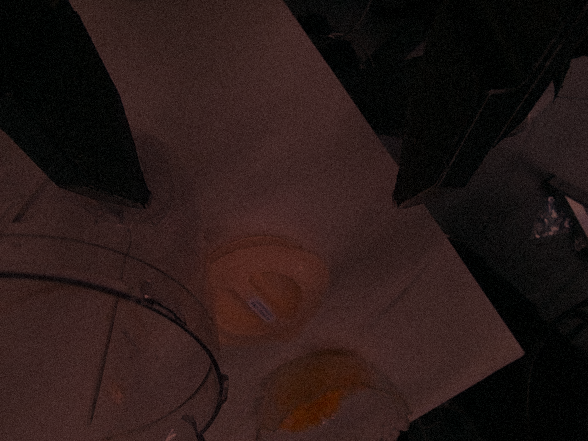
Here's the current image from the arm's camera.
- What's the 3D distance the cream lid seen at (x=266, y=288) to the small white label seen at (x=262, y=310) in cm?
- 2.3 cm
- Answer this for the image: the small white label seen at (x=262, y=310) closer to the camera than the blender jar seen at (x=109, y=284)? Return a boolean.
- false
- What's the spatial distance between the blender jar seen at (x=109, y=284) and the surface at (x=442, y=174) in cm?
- 8.9 cm
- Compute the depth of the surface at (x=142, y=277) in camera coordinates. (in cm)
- 11.0 cm
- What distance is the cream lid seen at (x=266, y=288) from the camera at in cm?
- 32.9 cm
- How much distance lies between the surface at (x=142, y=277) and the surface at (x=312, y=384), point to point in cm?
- 33.0 cm
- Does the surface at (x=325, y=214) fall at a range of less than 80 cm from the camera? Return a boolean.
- true
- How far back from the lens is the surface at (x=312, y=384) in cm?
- 39.3 cm
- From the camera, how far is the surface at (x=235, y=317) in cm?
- 34.2 cm
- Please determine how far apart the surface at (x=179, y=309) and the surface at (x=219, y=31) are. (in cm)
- 18.5 cm
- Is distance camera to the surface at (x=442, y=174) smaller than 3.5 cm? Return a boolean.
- false
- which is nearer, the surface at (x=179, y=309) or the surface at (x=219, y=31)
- the surface at (x=179, y=309)
